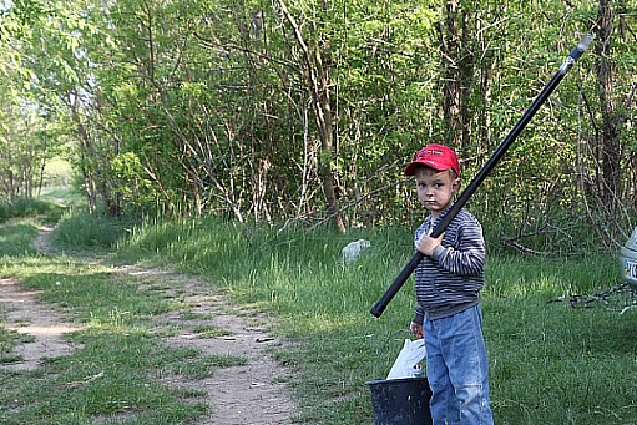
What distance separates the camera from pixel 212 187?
50.0 ft

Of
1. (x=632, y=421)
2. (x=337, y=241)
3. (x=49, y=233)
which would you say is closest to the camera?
(x=632, y=421)

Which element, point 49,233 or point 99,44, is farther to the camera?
point 49,233

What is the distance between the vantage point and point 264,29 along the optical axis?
43.9 ft

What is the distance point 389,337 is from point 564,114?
5.12 metres

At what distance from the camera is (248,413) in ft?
17.8

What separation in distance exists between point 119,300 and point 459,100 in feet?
19.0

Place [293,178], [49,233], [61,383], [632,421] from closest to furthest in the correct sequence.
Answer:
[632,421]
[61,383]
[293,178]
[49,233]

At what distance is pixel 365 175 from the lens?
44.9ft

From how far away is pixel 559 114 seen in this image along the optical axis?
11436 mm

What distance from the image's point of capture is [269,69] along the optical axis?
13702mm

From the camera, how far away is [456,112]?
13.1 metres

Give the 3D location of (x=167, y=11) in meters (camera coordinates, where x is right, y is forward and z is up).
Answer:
(-2.41, 14.83, 3.21)

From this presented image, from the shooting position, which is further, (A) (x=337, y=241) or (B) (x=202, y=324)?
(A) (x=337, y=241)

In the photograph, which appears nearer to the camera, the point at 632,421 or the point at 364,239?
the point at 632,421

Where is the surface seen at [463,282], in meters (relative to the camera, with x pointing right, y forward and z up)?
(0.65, 4.22, -0.32)

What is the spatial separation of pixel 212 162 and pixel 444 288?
1122 cm

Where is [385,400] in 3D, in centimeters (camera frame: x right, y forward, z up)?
(32, 435, -88)

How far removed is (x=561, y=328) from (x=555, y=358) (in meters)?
0.88

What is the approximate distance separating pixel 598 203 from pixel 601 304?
352 centimetres

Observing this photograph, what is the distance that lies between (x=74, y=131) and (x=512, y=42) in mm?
12567

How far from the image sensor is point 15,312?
9.57 meters

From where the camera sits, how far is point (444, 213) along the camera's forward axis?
431cm
